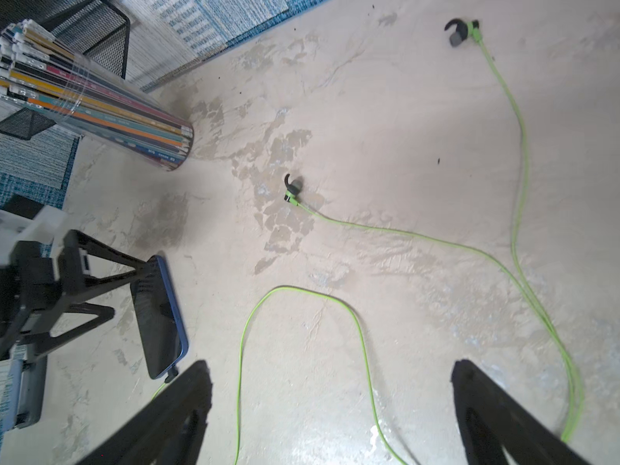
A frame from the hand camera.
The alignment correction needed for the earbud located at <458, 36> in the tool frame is 0.123 metres right and 0.134 metres up.
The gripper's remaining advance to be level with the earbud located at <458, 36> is 0.249 metres.
